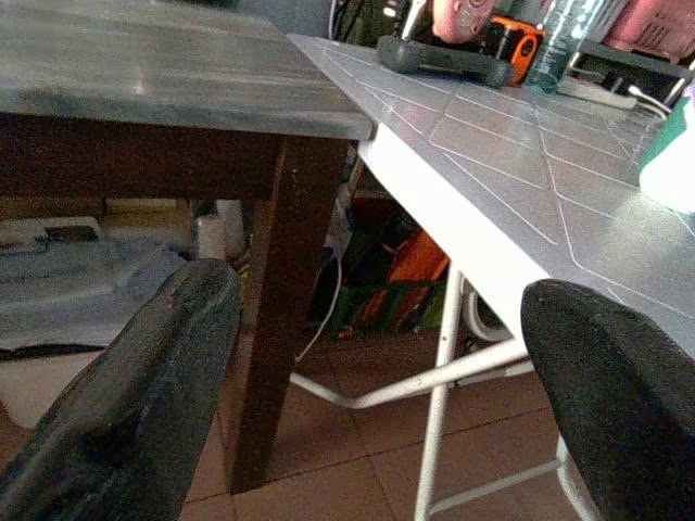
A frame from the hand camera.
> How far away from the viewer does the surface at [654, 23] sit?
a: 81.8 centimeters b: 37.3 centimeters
a
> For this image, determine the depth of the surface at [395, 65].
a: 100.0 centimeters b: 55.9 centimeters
b
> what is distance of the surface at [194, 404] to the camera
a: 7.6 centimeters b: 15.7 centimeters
a
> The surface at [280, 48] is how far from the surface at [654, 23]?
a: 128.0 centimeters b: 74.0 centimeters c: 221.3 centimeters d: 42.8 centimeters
b
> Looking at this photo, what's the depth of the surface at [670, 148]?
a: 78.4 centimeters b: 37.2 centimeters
b
